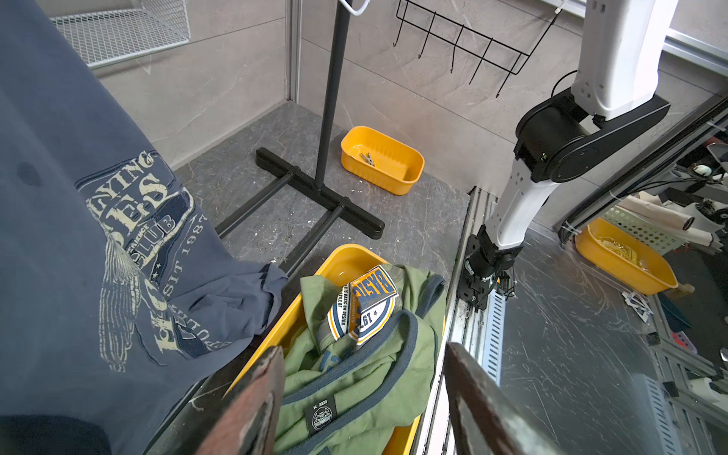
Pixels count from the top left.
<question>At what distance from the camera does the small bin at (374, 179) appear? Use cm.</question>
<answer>74.5</answer>
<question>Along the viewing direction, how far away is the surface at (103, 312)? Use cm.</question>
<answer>16.2</answer>
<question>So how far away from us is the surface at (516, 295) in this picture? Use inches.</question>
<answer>25.2</answer>
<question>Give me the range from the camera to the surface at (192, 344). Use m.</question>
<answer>0.253</answer>
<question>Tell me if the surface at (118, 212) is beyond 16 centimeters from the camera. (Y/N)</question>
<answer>Y</answer>
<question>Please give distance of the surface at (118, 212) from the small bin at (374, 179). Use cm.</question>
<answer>56.6</answer>
